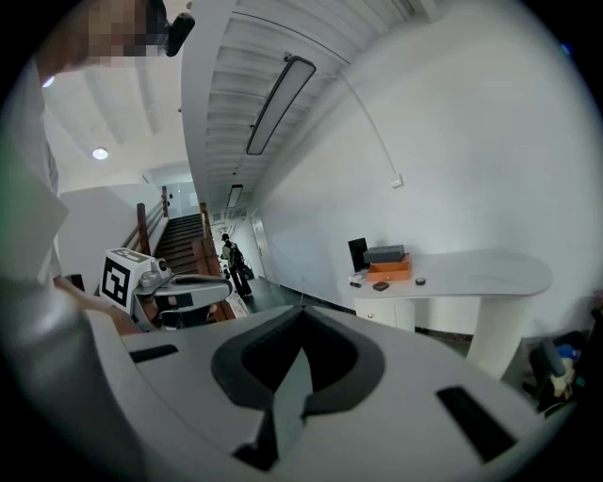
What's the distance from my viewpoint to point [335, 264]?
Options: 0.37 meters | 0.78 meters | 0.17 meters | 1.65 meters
1.65 meters
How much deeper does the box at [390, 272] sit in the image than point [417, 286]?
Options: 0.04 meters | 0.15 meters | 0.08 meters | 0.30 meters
0.15 meters
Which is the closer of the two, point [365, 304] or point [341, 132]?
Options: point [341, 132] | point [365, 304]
point [365, 304]
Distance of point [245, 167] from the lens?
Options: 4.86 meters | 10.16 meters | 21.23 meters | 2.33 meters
2.33 meters
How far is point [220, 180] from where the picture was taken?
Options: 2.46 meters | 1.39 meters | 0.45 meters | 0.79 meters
2.46 meters
